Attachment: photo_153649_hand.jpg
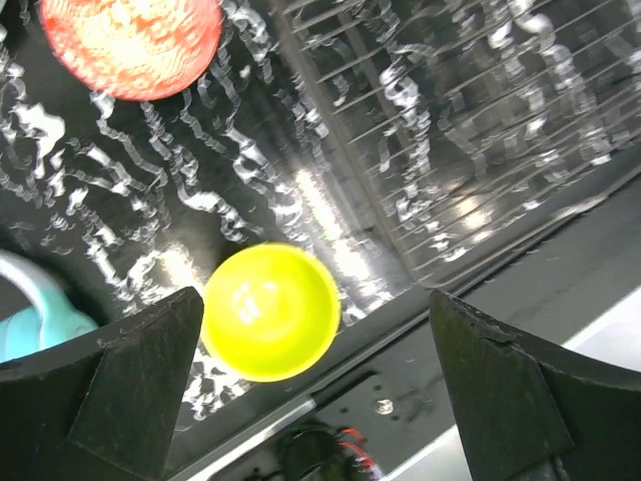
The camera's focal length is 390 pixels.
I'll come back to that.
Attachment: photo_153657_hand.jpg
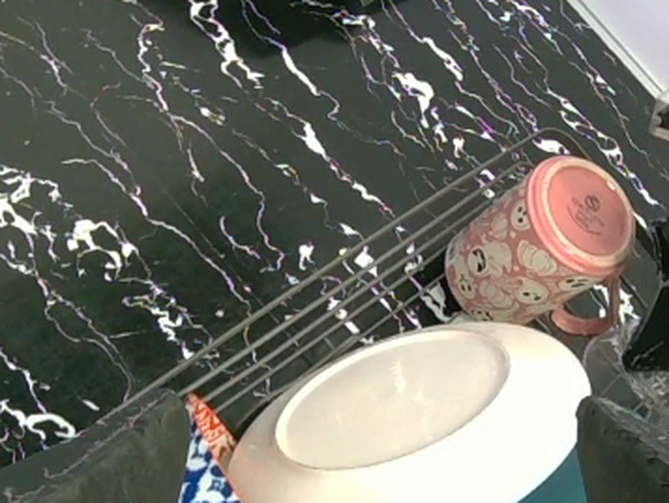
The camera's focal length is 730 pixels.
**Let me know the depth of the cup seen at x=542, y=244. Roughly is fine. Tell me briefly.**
Depth: 46 centimeters.

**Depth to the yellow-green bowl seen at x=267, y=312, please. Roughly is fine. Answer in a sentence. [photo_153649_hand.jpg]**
The yellow-green bowl seen at x=267, y=312 sits about 35 centimeters away.

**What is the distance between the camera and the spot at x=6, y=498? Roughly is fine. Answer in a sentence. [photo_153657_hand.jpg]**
The spot at x=6, y=498 sits about 9 centimeters away.

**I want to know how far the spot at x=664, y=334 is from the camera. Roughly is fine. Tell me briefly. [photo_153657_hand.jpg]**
Approximately 43 centimeters.

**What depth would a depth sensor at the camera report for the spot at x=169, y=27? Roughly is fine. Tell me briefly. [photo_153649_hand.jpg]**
Somewhere near 33 centimeters.

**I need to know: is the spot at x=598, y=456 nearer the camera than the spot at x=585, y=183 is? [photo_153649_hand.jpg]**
yep

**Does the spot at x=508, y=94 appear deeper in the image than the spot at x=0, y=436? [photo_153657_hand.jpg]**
yep

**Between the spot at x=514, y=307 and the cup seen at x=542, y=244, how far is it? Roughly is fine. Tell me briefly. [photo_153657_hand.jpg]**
Around 7 centimeters.

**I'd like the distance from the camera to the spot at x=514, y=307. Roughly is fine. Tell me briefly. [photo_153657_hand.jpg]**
51 centimeters, roughly.

